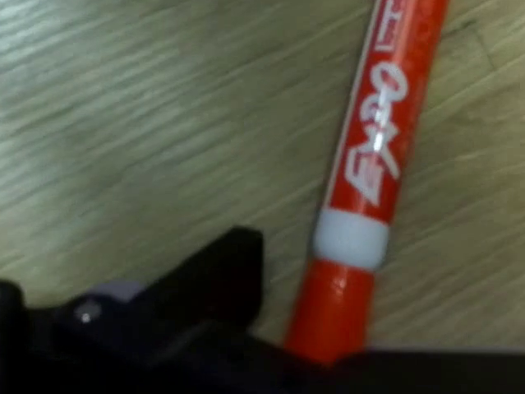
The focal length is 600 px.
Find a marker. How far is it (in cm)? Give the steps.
Pixel: (380, 122)
Opposite edges: (344, 121), (414, 140)
Size in pixels = sqrt((414 - 344)^2 + (140 - 121)^2) = 73 px
Physical size ≈ 1.7 cm
Depth = focal length * physical size / size in pixels = 600 * 1.7 / 73 = 14.0 cm
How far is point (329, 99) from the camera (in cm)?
15.4
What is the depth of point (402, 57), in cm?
14.1
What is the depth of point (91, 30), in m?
0.145
